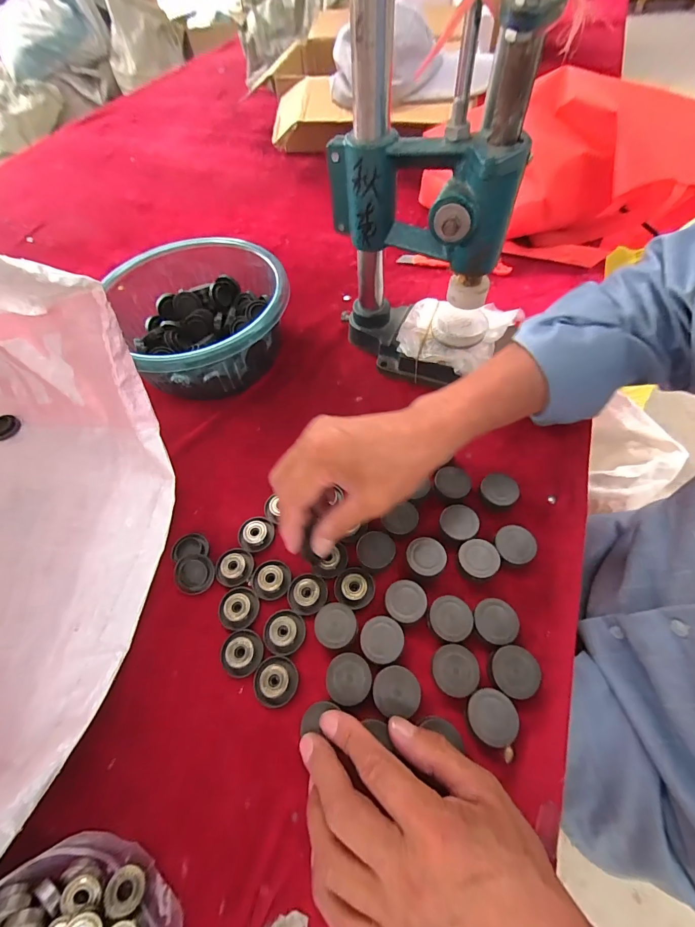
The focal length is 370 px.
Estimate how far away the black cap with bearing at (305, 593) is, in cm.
31.1
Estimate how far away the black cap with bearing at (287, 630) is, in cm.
29.4
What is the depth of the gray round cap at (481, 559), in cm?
31.1
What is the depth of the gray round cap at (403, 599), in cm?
29.8
